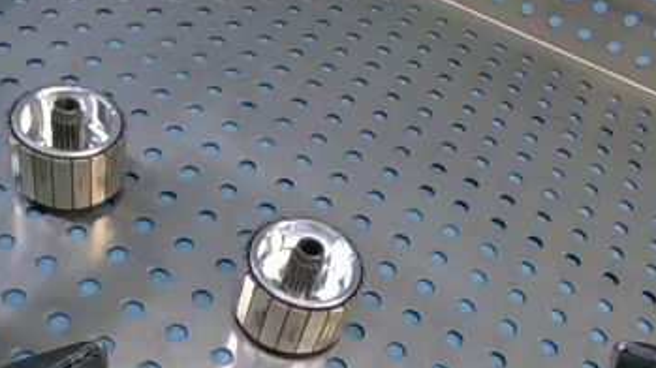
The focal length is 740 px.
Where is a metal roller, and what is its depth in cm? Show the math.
Position in the image: (305, 273)
Opposite edges: (287, 354), (313, 220)
Span in the image = sqrt((313 - 287)^2 + (354 - 220)^2) = 136 px
True span: about 4.1 cm
Distance = focal length * true span / span in the image = 740 * 4.1 / 136 = 22.3 cm
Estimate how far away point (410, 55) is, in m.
0.334
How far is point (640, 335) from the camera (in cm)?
25.8
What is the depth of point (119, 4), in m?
0.311
